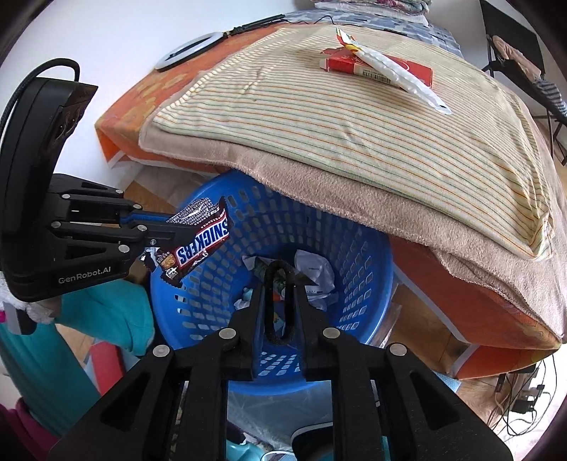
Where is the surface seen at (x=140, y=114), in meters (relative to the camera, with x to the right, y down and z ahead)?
(-0.277, -0.244, 0.324)

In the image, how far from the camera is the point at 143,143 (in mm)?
263

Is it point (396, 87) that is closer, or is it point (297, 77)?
point (396, 87)

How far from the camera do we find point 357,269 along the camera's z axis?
10.43 inches

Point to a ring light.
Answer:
(191,51)

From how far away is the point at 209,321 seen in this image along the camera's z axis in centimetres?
27.6

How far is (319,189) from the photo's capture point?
0.156m

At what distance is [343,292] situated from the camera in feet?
1.148

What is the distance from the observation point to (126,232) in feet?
0.363

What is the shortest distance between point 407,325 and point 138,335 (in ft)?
1.699

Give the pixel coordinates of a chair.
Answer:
(529, 49)

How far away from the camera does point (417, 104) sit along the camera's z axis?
0.173 meters

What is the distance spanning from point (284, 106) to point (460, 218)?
0.195 metres

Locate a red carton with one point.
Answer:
[376,69]

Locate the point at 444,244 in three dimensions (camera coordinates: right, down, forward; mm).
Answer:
(114, 6, 118)

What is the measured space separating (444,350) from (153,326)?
58.0 cm

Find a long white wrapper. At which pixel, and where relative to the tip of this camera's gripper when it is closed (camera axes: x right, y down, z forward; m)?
(397, 76), offset (0.125, -0.205, 0.030)

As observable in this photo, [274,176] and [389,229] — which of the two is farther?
[274,176]

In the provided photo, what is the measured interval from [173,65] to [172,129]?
46.9 cm

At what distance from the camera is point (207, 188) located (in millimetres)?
256
